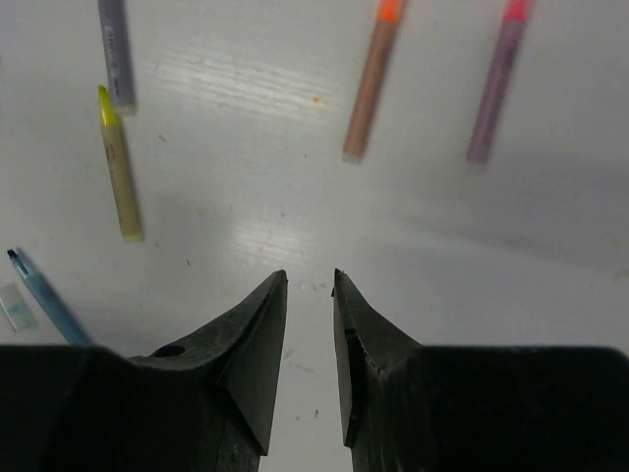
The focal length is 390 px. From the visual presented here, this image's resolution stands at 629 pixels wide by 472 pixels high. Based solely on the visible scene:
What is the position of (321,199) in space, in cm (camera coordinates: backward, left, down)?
(-25.1, 0.0, -2.3)

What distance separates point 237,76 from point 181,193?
8.7cm

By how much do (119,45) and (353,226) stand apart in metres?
0.189

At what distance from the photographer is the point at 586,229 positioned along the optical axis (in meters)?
0.228

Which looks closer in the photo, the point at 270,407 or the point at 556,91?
the point at 270,407

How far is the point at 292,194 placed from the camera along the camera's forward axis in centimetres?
25.3

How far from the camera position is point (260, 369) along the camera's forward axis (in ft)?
0.329

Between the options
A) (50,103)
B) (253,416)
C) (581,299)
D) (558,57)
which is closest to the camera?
(253,416)

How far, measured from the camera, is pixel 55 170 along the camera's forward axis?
0.279 meters

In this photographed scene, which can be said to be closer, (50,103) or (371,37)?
(371,37)

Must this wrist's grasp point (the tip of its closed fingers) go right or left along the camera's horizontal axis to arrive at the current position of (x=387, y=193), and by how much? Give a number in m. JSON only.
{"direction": "right", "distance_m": 0.046}

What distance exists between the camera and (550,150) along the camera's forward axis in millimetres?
221

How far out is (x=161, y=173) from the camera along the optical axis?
0.870 feet

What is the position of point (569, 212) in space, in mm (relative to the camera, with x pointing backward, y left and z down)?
(-227, -146, -13)

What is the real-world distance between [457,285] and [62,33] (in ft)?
1.010

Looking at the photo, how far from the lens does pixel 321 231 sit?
0.839 ft

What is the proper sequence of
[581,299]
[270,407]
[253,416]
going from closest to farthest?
[253,416]
[270,407]
[581,299]

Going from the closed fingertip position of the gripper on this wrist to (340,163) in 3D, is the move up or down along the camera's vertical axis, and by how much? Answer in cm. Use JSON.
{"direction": "up", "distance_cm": 6.3}

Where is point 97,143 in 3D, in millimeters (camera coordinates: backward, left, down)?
(-268, 157, -64)

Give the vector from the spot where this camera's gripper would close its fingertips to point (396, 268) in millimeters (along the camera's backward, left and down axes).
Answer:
(-104, -54, 4)

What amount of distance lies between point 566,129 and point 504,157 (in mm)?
36

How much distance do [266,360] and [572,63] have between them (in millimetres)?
223

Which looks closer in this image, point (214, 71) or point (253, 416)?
point (253, 416)

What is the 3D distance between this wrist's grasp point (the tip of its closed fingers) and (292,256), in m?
0.115

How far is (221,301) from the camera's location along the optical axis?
28.1 centimetres

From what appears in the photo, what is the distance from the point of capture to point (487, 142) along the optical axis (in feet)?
0.728

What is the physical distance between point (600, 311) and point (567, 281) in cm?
2.8
